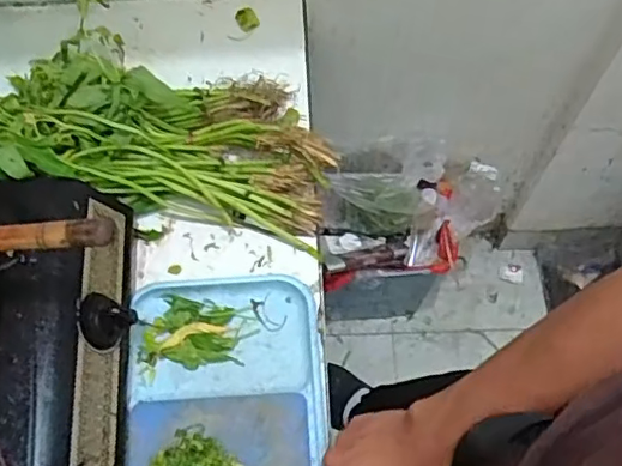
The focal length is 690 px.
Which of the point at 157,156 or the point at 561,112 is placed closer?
the point at 157,156

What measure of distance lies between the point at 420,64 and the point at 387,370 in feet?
2.297

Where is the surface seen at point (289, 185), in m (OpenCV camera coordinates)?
(-0.025, -0.055, 0.783)

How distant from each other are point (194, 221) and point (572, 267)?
1.158 m

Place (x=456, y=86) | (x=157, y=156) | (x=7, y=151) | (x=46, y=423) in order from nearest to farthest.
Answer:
(x=46, y=423), (x=7, y=151), (x=157, y=156), (x=456, y=86)

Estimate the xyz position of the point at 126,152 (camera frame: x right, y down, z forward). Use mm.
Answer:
(-204, -89, 753)

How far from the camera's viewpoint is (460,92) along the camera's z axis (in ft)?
3.974

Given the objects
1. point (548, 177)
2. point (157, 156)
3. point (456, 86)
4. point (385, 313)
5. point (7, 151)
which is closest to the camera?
point (7, 151)

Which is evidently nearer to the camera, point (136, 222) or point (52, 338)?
point (52, 338)

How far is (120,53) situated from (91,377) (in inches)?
18.12

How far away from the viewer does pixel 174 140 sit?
2.623 feet

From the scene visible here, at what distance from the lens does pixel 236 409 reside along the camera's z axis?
674mm

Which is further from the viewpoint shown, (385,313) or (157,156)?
(385,313)

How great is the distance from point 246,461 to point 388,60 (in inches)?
27.71

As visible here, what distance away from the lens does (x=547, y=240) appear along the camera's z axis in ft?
5.285

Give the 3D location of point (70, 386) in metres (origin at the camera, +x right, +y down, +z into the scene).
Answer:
(-0.213, 0.135, 0.609)

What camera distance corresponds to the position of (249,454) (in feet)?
2.151

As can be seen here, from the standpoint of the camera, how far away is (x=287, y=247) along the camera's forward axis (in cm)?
77.3

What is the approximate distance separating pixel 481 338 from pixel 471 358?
0.171 feet

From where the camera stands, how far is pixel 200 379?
2.314ft

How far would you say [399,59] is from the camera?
44.08 inches

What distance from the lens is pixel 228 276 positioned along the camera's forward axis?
771 millimetres

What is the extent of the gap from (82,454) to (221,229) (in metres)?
0.284
